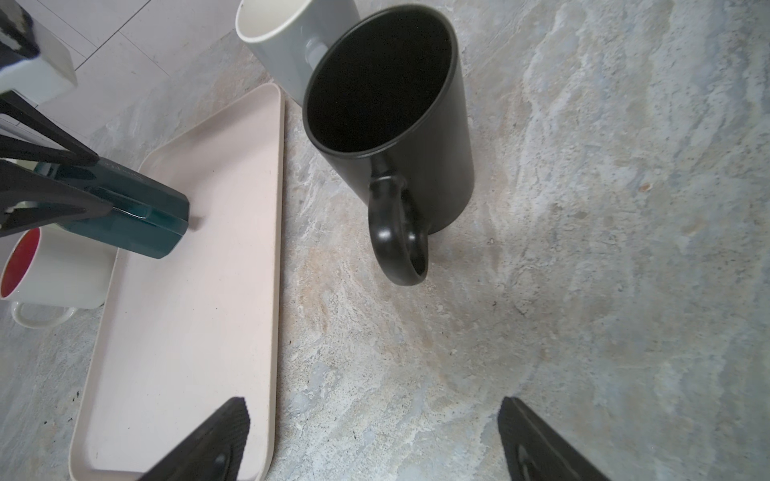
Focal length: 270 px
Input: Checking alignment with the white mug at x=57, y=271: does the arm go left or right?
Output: Easy: left.
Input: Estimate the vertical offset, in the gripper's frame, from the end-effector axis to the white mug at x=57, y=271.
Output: The gripper should go 6.9 cm down.
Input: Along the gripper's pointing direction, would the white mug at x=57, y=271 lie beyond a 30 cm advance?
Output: No
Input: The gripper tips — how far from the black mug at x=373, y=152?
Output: Something like 9.6 cm.
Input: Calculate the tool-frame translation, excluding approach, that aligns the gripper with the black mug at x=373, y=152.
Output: Go 0.1 cm left and 7.2 cm up.
